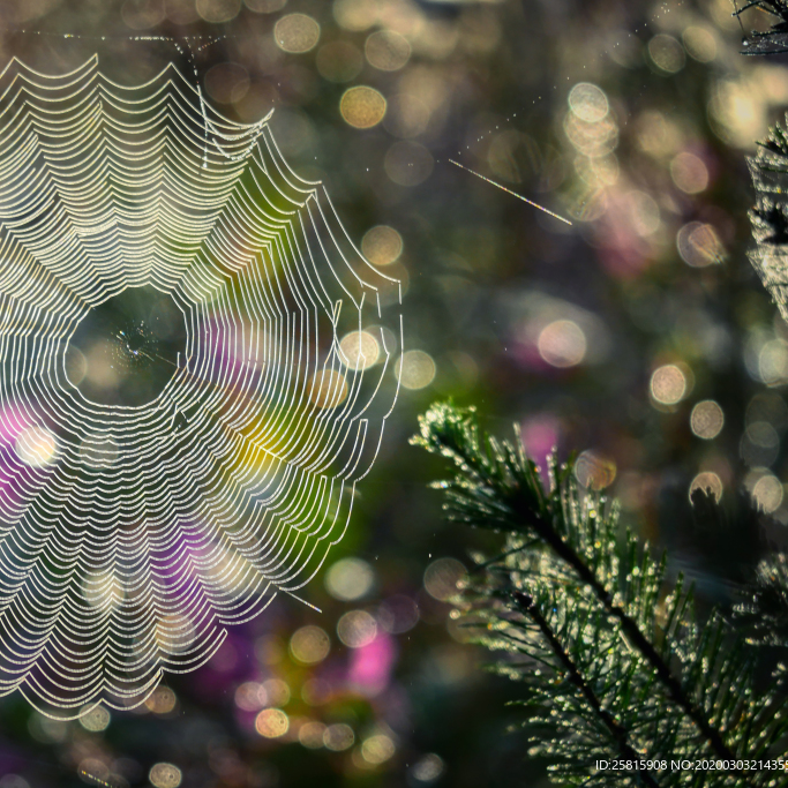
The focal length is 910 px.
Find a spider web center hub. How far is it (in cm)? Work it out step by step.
Pixel: (128, 347)
Opposite edges: (85, 397), (171, 298)
Span in pixels = √((171 − 85)² + (397 − 298)²) = 131 px
Physical span ≈ 5.0 cm
Depth = focal length × physical span / span in pixels = 910 × 5.0 / 131 = 34.7 cm
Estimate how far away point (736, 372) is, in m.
0.262
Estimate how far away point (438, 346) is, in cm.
31.7
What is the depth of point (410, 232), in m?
0.343
